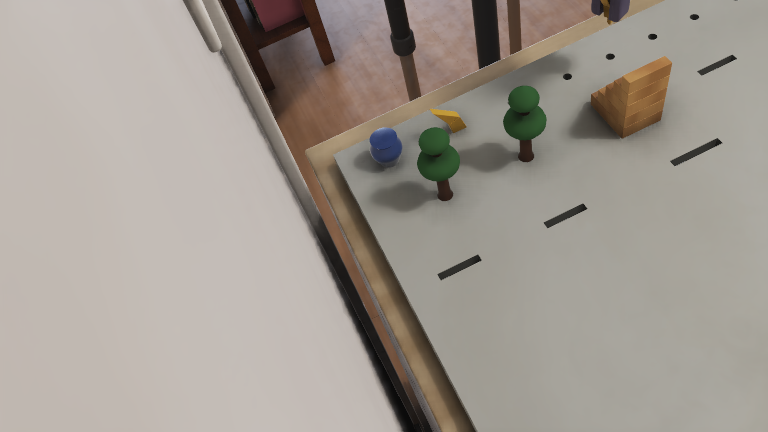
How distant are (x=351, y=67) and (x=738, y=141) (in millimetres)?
1515

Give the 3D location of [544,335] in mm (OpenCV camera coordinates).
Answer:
(135, 100, 578)

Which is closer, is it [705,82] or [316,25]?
[705,82]

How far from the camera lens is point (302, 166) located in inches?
73.65

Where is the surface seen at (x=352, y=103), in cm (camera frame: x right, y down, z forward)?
(-9.0, -32.1, 196.7)

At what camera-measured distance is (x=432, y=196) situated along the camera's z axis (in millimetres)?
680

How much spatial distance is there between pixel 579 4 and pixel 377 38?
602 mm

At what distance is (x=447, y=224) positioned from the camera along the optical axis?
65.8 cm

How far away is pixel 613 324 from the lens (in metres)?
0.571

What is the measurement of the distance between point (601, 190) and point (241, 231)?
1.767 ft

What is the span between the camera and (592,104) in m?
0.701

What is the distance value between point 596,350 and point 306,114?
5.000 feet

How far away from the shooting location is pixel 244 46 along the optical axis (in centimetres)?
191.1

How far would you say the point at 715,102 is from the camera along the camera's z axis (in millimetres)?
677

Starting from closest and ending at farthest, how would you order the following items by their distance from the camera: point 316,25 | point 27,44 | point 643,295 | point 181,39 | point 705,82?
1. point 27,44
2. point 181,39
3. point 643,295
4. point 705,82
5. point 316,25

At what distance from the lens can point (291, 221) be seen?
415 millimetres

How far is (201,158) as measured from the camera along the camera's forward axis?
154 mm

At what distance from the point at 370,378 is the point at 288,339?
32.8cm

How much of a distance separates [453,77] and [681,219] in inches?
54.82

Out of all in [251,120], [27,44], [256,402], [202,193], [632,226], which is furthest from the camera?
[632,226]

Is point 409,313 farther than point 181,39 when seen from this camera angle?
Yes

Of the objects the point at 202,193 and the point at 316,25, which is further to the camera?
the point at 316,25

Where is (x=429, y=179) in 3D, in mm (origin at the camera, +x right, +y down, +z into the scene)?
(42, -33, 630)
